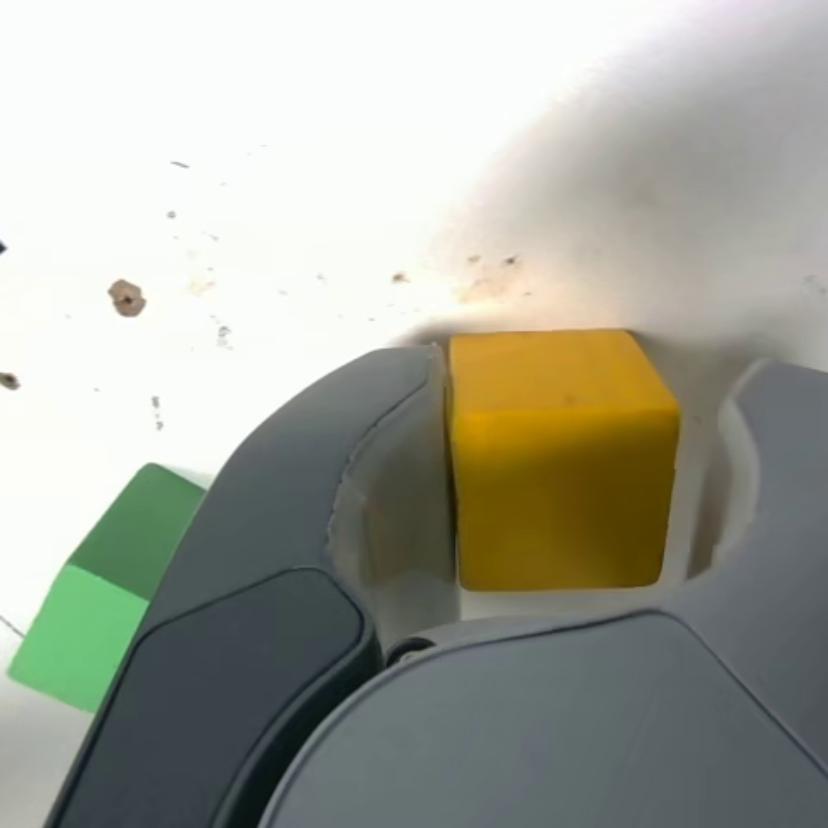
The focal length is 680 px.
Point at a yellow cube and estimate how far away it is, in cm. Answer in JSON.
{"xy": [561, 457], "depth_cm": 11.5}
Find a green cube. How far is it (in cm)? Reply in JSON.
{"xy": [104, 587], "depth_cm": 13.5}
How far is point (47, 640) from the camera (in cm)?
14.2
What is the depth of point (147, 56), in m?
0.127
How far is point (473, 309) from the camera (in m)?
0.149
